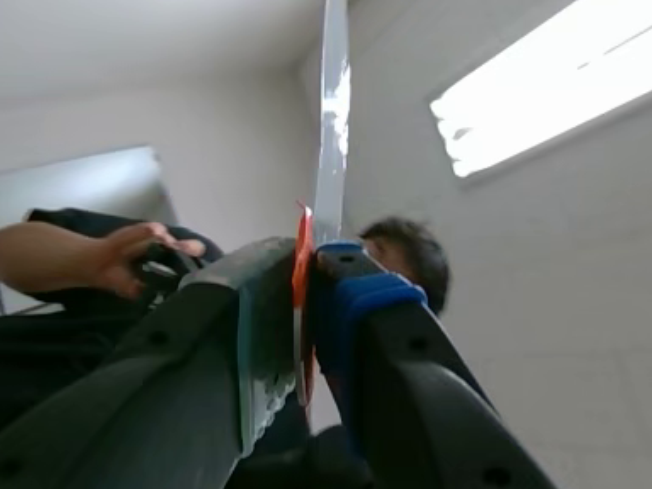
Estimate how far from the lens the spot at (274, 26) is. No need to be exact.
about 2.3 metres
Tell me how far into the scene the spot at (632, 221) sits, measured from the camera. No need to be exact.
about 1.6 metres
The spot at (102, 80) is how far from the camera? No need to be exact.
about 2.4 metres
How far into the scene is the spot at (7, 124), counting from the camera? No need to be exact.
about 2.3 metres
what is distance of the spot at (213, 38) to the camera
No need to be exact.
about 2.3 metres
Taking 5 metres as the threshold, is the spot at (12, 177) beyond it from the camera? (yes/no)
no
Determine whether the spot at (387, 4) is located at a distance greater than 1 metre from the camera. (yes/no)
yes
